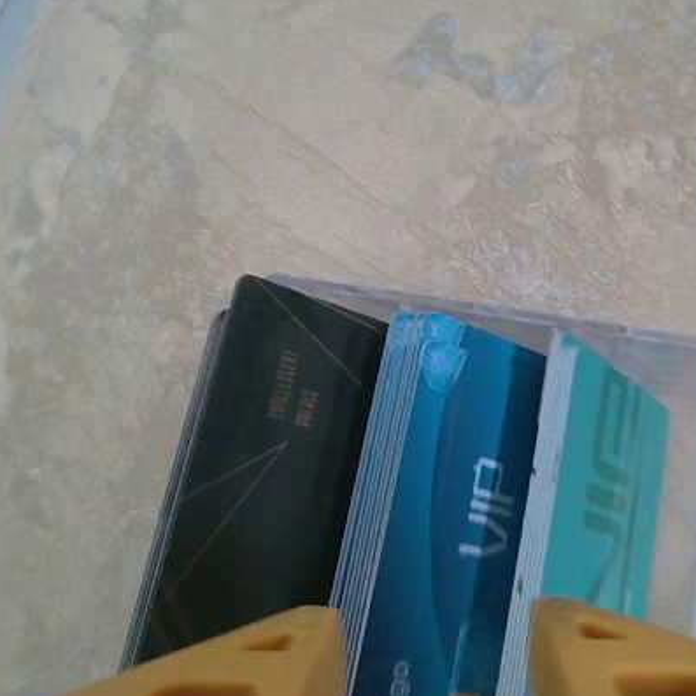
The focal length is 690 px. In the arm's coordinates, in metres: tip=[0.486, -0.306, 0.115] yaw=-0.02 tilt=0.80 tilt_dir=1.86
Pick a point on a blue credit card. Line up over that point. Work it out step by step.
Blue credit card: pixel (428, 656)
Spot straight below the gripper: (501, 615)
Error right in the picture ≈ -0.013 m
Error up in the picture ≈ -0.007 m
Picture right, in the arm's axes = (cos(yaw), sin(yaw)) = (cos(-0.02), sin(-0.02)) = (1.000, -0.020)
Picture up, in the arm's axes = (-sin(yaw), cos(yaw)) = (0.020, 1.000)
Move = error right · picture right + error up · picture up = -0.013 · (1.000, -0.020) + (-0.007) · (0.020, 1.000) = (-0.013, -0.007) m
New position = tip + move = (0.486, -0.306) + (-0.013, -0.007) = (0.473, -0.313) m
Length of the move = √((-0.013)² + (-0.007)²) = 0.015 m
Lined up before the move (within 0.02 m)? 0.015 < 0.02, so yes
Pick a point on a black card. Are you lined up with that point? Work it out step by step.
Black card: pixel (246, 546)
Spot straight below the gripper: (501, 615)
Error right in the picture ≈ -0.047 m
Error up in the picture ≈ 0.013 m
Picture right, in the arm's axes = (cos(yaw), sin(yaw)) = (cos(-0.02), sin(-0.02)) = (1.000, -0.020)
Picture up, in the arm's axes = (-sin(yaw), cos(yaw)) = (0.020, 1.000)
Move = error right · picture right + error up · picture up = -0.047 · (1.000, -0.020) + 0.013 · (0.020, 1.000) = (-0.047, 0.014) m
New position = tip + move = (0.486, -0.306) + (-0.047, 0.014) = (0.439, -0.292) m
Length of the move = √((-0.047)² + 0.014²) = 0.049 m
Lined up (within 0.02 m)? 0.049 ≥ 0.02, so no
